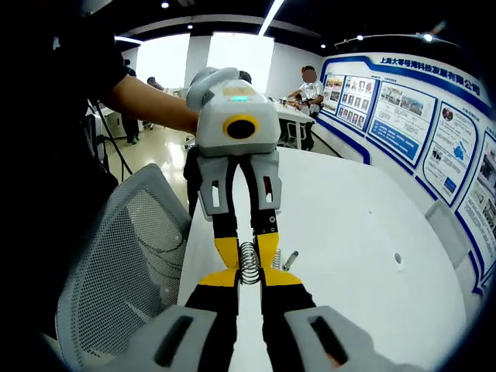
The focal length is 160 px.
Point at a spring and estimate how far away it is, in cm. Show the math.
Location: (248, 263)
Endpoints: (239, 263), (259, 263)
Apparent size = 259 - 239 = 20 px
Real size: about 1.7 cm
Distance = focal length * real size / apparent size = 160 * 1.7 / 20 = 13.6 cm
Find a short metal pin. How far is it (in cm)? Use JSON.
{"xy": [290, 259], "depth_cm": 27.7}
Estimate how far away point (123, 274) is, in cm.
17.7
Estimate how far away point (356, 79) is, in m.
2.21
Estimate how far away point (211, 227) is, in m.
0.36
